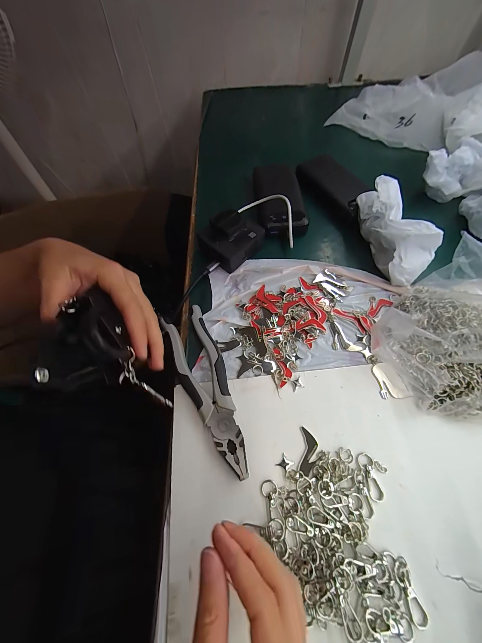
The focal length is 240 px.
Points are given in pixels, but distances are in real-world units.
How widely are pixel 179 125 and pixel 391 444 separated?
104.5 centimetres

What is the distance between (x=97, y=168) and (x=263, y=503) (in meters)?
1.17

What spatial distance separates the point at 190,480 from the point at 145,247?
905mm

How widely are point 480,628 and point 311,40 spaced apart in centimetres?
105.5

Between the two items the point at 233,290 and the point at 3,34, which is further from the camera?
the point at 3,34

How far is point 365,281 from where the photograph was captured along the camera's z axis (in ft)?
1.09

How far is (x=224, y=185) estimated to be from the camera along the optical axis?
0.93 meters

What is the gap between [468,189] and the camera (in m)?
0.38

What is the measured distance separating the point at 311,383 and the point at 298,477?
95 mm

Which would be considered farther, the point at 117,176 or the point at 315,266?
the point at 117,176

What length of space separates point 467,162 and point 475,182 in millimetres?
40

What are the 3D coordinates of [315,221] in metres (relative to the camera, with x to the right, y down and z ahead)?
(0.149, -0.199, 0.472)

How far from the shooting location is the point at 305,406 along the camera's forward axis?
264mm

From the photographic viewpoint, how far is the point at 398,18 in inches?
20.69

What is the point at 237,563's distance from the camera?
0.448 ft

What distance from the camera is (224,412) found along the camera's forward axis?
0.823ft

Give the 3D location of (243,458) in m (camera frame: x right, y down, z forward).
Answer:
(0.003, 0.135, 0.235)

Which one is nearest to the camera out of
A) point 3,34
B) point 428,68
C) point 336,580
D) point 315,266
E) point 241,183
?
point 336,580

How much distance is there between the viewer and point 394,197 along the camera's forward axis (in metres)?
0.31

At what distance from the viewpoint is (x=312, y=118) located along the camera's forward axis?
2.284 ft

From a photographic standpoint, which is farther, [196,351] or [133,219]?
[133,219]

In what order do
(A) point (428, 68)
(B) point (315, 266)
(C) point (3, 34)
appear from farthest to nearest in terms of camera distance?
(A) point (428, 68)
(C) point (3, 34)
(B) point (315, 266)

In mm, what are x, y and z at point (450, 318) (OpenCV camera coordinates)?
(241, -4, 273)
